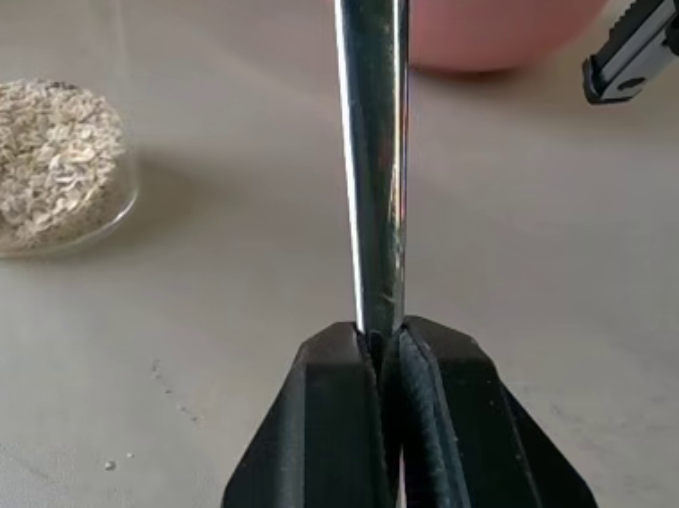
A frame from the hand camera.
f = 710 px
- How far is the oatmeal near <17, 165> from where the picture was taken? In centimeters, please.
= 19.0
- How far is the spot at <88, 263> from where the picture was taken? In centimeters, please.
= 18.1
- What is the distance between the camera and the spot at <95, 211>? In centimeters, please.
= 18.6
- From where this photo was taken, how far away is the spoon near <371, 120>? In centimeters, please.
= 10.1
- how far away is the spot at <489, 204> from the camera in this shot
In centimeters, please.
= 21.6
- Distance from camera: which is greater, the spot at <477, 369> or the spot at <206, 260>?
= spot at <206, 260>
